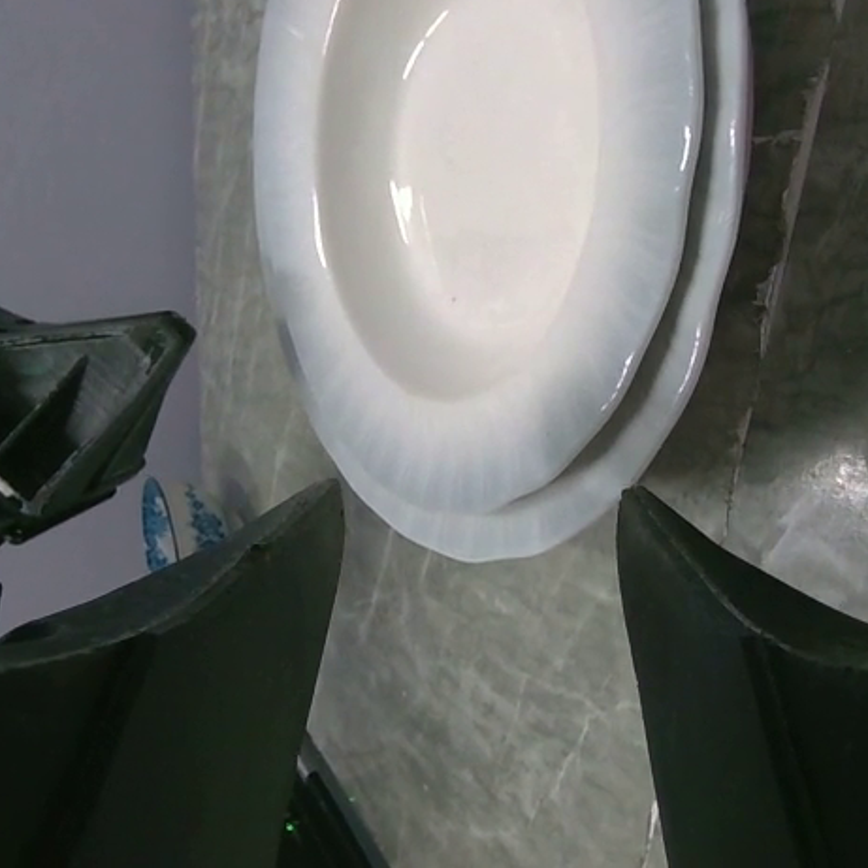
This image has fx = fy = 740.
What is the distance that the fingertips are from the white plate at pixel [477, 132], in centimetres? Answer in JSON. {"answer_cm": 12.4}
